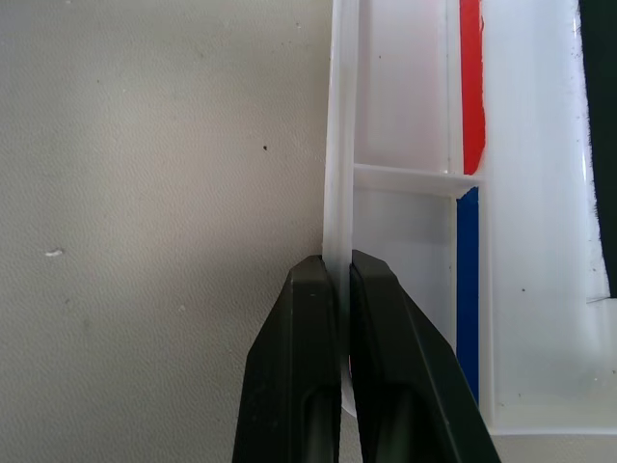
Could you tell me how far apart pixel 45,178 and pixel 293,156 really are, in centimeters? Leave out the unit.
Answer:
6.6
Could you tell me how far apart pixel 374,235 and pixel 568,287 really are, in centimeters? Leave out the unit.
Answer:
5.8
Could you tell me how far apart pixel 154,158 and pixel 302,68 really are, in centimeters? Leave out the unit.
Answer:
5.1
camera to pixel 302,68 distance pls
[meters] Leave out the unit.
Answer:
0.113
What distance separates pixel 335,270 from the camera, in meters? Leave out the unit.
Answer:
0.083
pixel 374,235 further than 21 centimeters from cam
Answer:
No.
